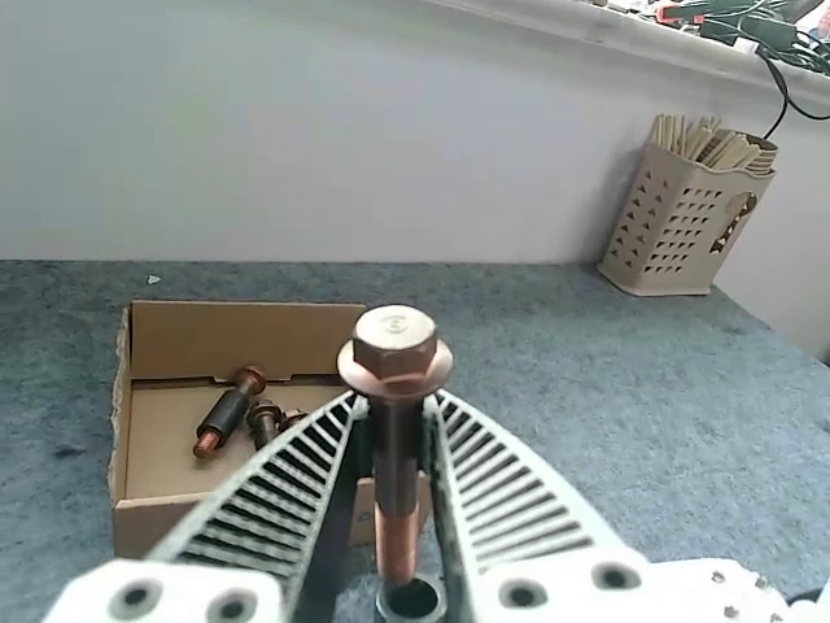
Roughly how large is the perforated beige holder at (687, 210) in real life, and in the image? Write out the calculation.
Physical size ≈ 15.2 cm
Edge pixels: (656, 295), (706, 168)
Size in the image = √((706 - 656)² + (295 - 168)²) = 136 px
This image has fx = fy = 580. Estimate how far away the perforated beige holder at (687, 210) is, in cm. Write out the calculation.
Depth = focal length × physical size / size in the image = 580 × 15.2 / 136 = 64.8 cm
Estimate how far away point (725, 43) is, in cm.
60.8
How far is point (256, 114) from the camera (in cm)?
45.8
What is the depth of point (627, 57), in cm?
57.2
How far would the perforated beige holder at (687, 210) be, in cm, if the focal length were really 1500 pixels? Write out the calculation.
Depth = focal length × physical size / size in the image = 1500 × 15.2 / 136 = 167.6 cm
